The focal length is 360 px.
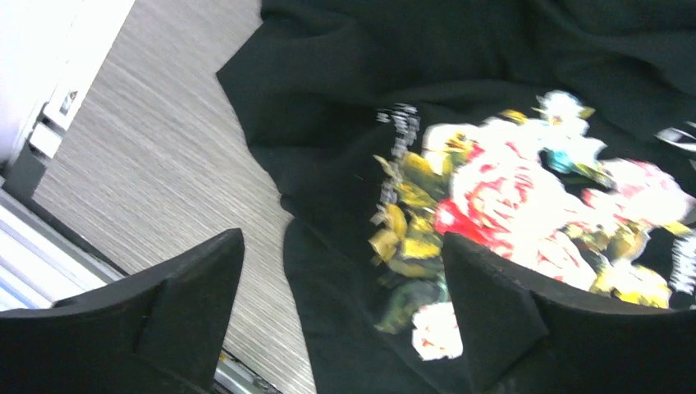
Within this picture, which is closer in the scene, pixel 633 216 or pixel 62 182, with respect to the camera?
pixel 633 216

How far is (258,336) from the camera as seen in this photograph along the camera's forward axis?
0.281 metres

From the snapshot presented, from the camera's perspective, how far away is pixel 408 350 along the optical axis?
23.9cm

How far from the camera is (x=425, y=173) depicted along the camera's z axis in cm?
23.1

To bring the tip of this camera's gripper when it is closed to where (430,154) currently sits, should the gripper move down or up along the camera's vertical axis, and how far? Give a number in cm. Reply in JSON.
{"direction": "up", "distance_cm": 4.6}

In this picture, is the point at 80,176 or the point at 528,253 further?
the point at 80,176

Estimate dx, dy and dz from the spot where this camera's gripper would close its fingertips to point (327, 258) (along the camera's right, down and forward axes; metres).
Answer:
(-0.012, 0.025, 0.104)

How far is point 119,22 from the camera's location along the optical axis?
0.851ft

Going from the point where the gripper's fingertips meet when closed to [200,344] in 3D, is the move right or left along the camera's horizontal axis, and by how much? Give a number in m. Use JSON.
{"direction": "left", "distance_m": 0.042}

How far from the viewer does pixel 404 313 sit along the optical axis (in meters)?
0.226

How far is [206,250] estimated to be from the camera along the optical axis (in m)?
0.117

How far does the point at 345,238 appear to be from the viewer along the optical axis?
22.5cm

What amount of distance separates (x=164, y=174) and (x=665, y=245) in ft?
1.162

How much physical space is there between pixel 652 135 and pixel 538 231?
0.085 m

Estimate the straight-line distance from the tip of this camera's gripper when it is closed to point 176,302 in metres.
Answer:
0.071

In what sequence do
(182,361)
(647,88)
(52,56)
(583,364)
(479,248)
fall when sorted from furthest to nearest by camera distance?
(52,56), (647,88), (479,248), (182,361), (583,364)

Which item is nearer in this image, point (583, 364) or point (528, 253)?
point (583, 364)

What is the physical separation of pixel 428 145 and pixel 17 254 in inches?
13.75

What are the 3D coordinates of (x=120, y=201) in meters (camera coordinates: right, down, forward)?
(-0.181, 0.003, 0.279)

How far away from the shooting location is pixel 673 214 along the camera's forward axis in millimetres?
224

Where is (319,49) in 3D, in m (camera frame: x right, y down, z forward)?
(-0.017, -0.088, 0.209)

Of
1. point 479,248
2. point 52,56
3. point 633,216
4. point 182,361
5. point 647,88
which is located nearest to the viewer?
point 182,361

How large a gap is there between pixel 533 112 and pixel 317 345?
8.84 inches

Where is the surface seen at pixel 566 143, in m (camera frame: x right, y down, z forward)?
(0.142, -0.036, 0.229)

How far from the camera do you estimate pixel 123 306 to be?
0.239ft

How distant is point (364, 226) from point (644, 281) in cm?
19.3

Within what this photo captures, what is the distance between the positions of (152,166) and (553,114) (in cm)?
28.5
